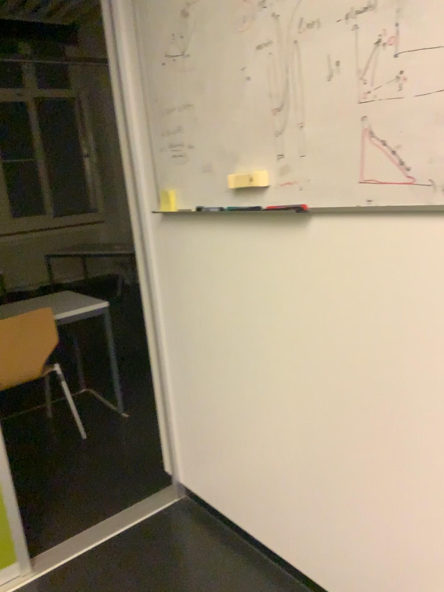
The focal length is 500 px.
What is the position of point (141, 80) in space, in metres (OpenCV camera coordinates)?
(-0.28, -0.74, 1.76)

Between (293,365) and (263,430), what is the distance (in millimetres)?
317

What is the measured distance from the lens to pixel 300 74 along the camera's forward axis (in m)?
1.21

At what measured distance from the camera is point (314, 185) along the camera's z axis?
1.24 metres

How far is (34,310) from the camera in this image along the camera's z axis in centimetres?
276

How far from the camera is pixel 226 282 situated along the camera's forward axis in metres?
1.65

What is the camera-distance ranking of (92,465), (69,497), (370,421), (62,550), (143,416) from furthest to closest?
(143,416) → (92,465) → (69,497) → (62,550) → (370,421)

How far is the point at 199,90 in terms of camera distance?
1.53 meters

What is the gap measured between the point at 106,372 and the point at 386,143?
300 cm

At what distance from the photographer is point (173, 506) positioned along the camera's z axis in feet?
7.09

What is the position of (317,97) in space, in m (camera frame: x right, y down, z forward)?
(0.23, -0.46, 1.17)

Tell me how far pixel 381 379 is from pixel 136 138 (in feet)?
3.86

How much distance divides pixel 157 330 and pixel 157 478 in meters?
0.81

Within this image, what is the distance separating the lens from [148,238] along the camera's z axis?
193 cm

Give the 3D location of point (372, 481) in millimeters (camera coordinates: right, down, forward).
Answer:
(407, 515, 1333)

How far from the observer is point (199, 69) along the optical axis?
4.98 feet

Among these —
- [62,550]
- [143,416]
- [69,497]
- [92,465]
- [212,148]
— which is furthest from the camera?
[143,416]

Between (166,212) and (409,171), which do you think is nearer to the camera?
(409,171)

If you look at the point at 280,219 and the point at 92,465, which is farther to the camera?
the point at 92,465

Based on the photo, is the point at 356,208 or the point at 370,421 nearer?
the point at 356,208

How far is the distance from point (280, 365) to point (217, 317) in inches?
12.5

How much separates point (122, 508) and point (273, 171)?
5.38 feet

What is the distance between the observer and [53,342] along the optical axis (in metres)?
2.71
